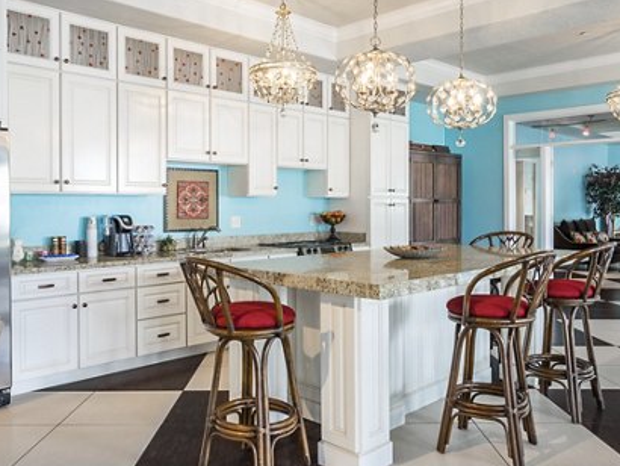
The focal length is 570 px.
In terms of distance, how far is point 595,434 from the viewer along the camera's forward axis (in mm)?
3172

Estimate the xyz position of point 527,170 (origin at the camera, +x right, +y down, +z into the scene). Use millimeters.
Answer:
(3057, -889, 8064)

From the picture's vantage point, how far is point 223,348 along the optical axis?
2670 millimetres

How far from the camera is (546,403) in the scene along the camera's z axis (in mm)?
3684

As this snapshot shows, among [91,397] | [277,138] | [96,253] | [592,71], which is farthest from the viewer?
[592,71]

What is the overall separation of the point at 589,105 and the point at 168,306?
6.00 meters

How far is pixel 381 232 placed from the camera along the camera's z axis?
6373 millimetres

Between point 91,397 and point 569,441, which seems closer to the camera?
point 569,441

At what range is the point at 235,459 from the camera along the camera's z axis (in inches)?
113

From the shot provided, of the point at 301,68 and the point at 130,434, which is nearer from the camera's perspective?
the point at 130,434

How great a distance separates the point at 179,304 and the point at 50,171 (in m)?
1.40

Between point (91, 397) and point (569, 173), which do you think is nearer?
point (91, 397)

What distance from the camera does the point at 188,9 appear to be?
4394 mm

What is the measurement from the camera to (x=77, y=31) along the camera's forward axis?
422 cm

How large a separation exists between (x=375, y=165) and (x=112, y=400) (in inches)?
145

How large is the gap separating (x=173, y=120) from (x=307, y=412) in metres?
2.72

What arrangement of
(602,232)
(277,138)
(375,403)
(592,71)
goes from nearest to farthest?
1. (375,403)
2. (277,138)
3. (592,71)
4. (602,232)

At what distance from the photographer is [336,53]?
557 cm

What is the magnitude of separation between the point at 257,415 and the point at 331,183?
3881 mm

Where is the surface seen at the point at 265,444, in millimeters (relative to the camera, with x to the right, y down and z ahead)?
(-195, 916, 2510)

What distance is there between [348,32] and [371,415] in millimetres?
3918

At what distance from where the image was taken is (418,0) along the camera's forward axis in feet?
15.8

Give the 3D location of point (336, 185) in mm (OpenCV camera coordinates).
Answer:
(286, -521, 6191)
